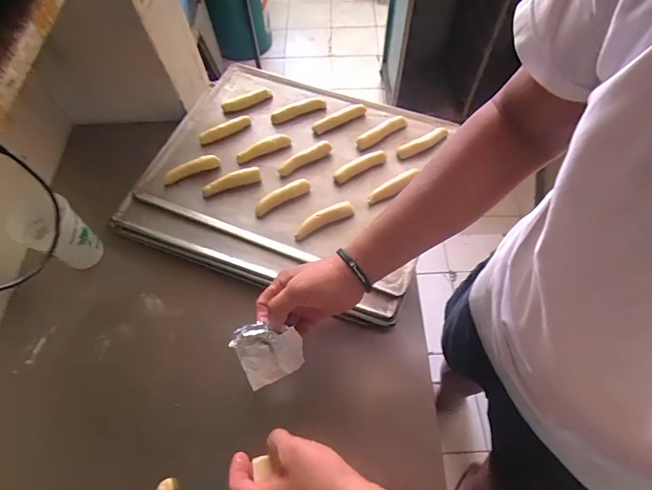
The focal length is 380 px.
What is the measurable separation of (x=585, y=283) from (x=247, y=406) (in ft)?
1.477

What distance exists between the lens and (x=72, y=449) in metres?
0.471

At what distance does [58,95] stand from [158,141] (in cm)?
20.0

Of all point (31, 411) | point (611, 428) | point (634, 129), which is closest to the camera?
point (634, 129)

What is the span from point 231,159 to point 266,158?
0.060 m

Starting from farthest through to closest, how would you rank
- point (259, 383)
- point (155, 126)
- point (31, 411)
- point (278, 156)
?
point (155, 126) > point (278, 156) > point (31, 411) > point (259, 383)

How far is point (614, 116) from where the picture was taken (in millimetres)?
219

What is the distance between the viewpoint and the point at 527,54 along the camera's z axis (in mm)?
314

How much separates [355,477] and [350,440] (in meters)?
0.296

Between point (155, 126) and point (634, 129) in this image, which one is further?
point (155, 126)

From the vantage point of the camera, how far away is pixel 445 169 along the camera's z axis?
404 mm

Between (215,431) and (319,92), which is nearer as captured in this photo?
(215,431)

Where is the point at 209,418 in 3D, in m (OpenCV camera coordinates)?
(-0.159, 0.237, 0.515)

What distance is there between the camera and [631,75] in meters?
0.205

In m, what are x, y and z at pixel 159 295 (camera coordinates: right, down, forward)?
(-0.246, 0.075, 0.559)

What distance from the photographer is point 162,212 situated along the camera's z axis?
0.591 m

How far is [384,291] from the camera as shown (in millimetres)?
508

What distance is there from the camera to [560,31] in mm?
286

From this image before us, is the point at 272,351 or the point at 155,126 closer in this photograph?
the point at 272,351

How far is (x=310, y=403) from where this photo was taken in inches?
22.61

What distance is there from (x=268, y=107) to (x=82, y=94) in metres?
0.355

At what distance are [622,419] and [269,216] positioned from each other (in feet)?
1.516

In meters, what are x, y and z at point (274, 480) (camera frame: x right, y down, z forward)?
(-0.047, 0.214, 0.344)
